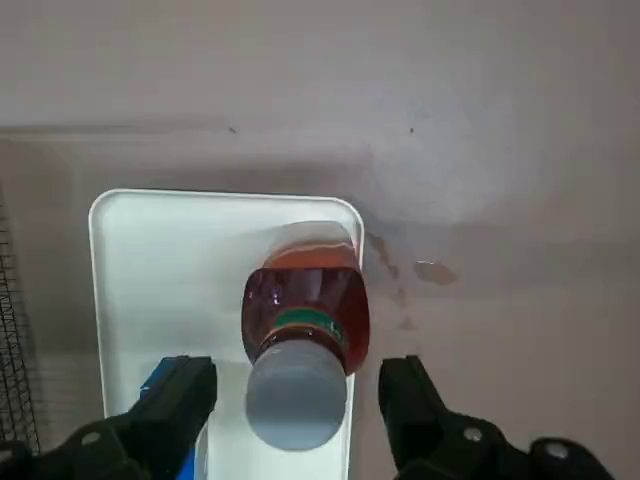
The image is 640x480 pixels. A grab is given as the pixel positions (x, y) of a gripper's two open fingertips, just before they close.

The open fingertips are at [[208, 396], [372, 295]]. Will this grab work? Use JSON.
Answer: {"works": true}

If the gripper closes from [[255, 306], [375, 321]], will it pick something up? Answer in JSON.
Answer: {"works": false, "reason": "slips"}

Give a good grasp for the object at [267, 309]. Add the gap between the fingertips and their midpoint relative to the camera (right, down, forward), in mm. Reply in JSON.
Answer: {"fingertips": [[241, 368], [358, 380]], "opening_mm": 54, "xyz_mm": [-10, 60, 176]}

